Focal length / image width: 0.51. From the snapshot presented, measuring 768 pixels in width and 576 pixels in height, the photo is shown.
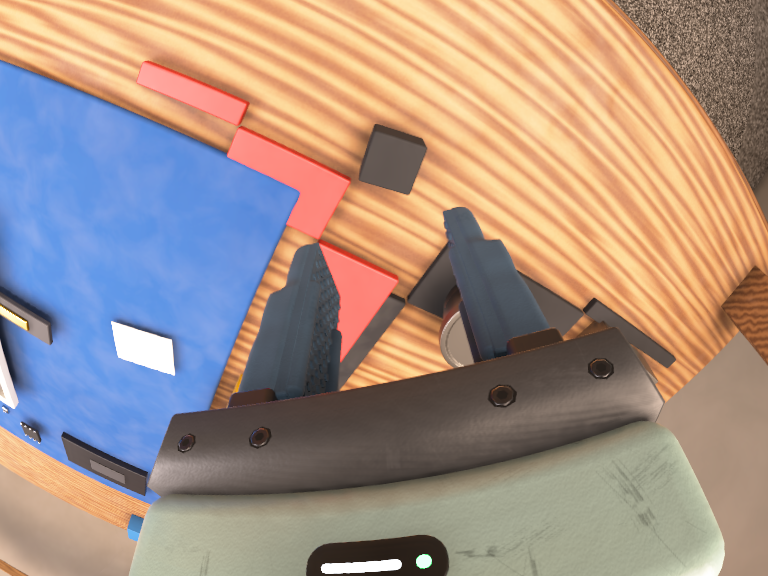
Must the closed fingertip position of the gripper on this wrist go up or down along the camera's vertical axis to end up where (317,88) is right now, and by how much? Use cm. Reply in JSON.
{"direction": "up", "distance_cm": 13.6}

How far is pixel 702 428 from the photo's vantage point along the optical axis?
0.972m

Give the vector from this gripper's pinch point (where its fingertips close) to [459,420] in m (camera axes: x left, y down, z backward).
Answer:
(-0.010, 0.034, 0.095)

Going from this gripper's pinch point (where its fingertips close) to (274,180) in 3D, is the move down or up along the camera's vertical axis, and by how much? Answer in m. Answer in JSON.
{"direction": "up", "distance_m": 0.072}

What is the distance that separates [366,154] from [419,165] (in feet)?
0.127

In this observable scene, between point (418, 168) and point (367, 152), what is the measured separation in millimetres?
38

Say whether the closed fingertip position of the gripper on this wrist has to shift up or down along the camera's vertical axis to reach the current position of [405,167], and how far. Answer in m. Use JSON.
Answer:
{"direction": "up", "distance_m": 0.074}

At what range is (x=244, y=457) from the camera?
0.202ft

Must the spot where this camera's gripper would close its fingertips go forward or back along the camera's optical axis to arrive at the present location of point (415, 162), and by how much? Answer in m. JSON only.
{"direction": "forward", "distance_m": 0.114}

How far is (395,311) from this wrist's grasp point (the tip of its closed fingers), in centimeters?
21.7

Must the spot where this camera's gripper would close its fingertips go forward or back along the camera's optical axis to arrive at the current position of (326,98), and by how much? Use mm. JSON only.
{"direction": "forward", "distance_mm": 112}

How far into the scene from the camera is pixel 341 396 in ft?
0.225

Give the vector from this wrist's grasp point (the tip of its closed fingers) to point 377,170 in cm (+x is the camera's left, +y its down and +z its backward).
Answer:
(0.6, -7.2, -11.7)

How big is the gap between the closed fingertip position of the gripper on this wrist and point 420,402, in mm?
96

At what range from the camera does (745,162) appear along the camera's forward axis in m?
0.970

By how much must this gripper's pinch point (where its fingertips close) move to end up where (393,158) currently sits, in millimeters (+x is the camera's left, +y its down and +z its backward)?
(-5, -79, -112)

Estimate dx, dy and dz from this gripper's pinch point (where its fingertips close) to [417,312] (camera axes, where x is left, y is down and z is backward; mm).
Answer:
(-32, 37, -231)

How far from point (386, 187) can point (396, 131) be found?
44 millimetres

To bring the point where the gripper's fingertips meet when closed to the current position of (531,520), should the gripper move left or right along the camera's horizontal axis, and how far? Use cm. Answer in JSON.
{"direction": "right", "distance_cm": 1.7}

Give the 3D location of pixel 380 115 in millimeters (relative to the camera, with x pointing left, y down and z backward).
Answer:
(3, -131, -274)
